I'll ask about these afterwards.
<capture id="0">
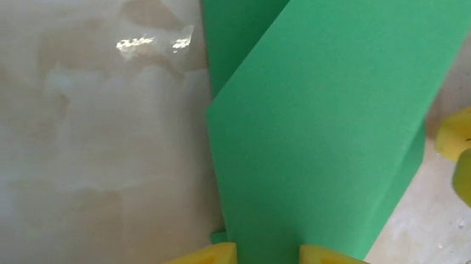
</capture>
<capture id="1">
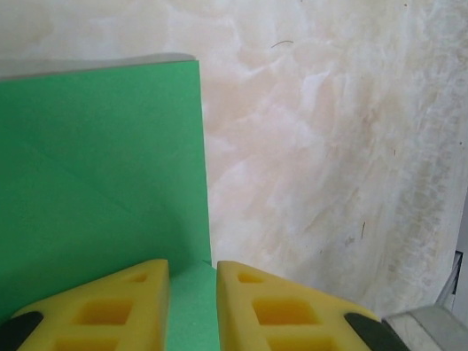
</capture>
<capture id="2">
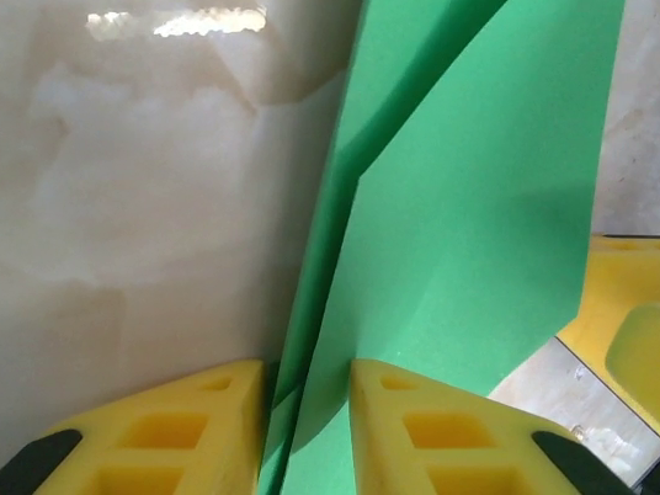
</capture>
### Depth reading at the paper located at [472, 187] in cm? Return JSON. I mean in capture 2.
{"answer_cm": 10.2}

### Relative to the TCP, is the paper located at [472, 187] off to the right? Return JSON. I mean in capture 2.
{"answer": true}

